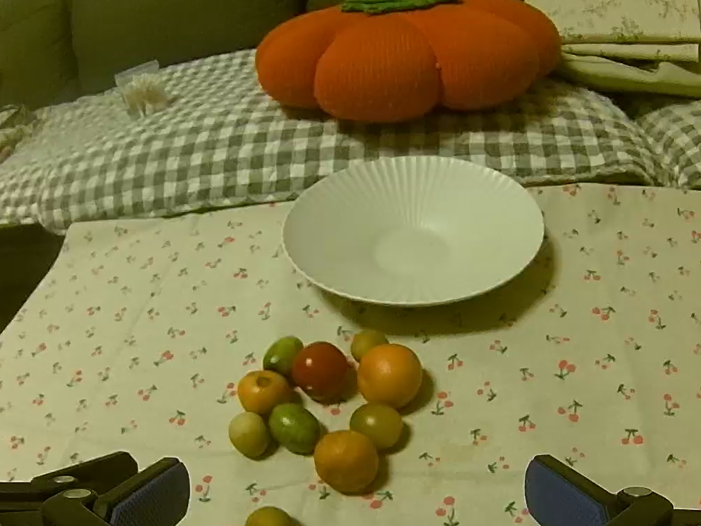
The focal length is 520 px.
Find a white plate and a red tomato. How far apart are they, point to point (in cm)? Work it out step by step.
White plate: pixel (425, 227), depth ≈ 46.2 cm
Red tomato: pixel (321, 369), depth ≈ 33.5 cm
Difference in the image plane ≈ 14.7 cm
Depth difference = 46.2 - 33.5 = 12.7 cm
Straight-line distance = √(difference in the image plane² + depth difference²) = √(14.7² + 12.7²) = 19.4 cm
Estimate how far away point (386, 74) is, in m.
0.458
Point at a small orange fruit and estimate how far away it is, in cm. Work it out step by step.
Position in the image: (263, 391)
Edges: (241, 404), (283, 376)
Size in pixels = √((283 - 241)² + (404 - 376)²) = 50 px
Actual size ≈ 3.3 cm
Depth = focal length · actual size / size in pixels = 520 · 3.3 / 50 = 34.3 cm
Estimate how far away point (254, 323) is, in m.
0.414
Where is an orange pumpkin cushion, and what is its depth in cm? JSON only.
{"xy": [383, 59], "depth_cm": 45.6}
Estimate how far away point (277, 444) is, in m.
0.326
